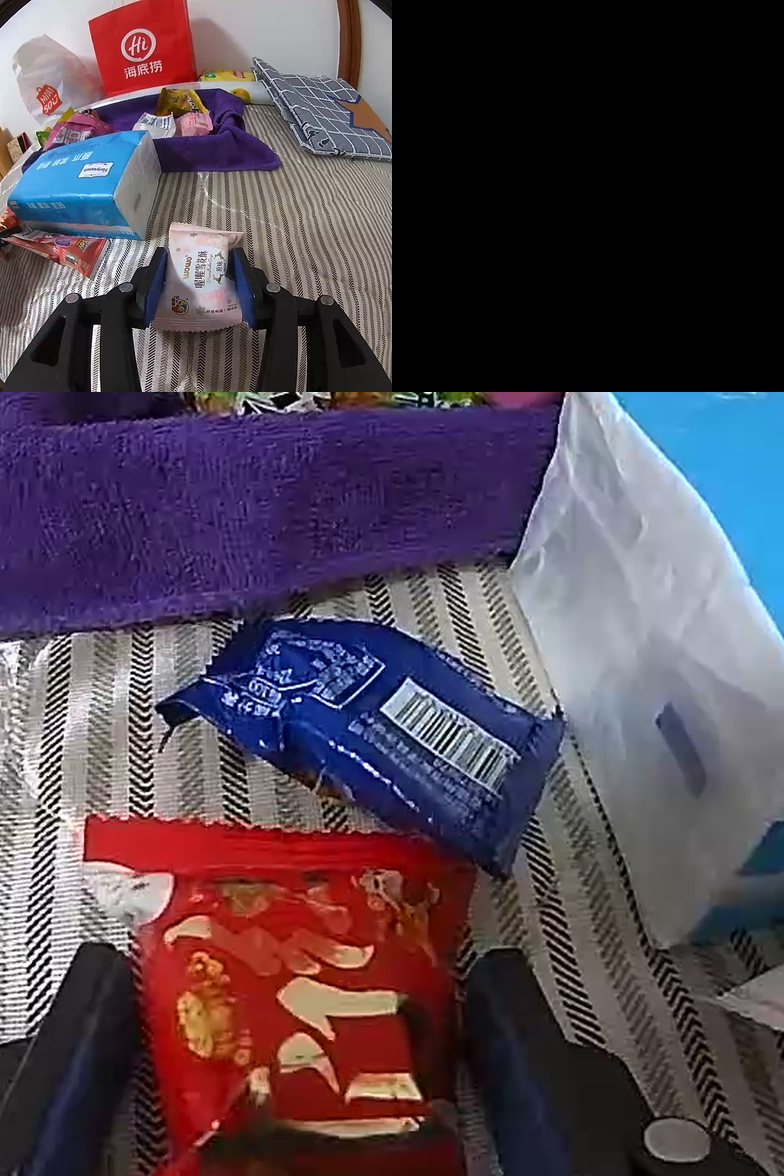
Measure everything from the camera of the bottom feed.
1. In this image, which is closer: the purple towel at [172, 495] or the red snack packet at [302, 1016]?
red snack packet
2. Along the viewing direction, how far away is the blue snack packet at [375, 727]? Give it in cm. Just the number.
12.8
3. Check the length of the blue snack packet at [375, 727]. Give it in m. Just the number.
0.056
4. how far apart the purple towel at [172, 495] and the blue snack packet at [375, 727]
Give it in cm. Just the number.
5.8
